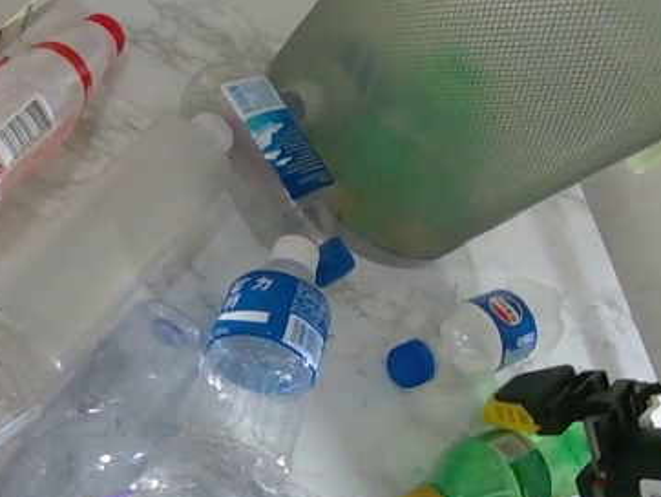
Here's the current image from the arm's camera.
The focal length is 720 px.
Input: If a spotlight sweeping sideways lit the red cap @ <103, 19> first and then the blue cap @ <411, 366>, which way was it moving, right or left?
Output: Right
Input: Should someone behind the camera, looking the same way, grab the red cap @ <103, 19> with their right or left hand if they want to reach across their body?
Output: Right
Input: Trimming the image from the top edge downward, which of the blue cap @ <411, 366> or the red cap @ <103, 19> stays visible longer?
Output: The blue cap
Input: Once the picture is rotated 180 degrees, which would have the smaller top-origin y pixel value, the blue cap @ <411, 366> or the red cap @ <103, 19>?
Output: The blue cap
